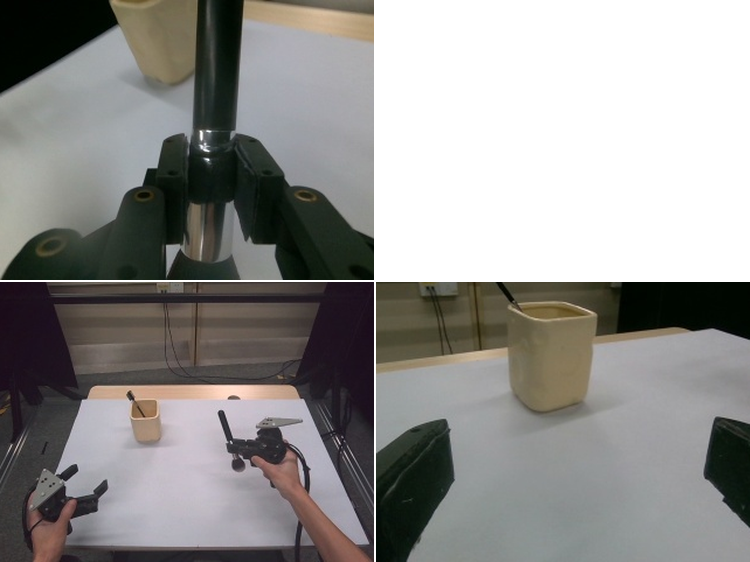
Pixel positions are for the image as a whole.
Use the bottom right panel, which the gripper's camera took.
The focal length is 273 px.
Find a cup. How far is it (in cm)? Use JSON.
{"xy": [552, 355], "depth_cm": 27.8}
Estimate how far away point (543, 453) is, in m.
0.26
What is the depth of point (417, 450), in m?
0.07
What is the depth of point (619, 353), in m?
0.51
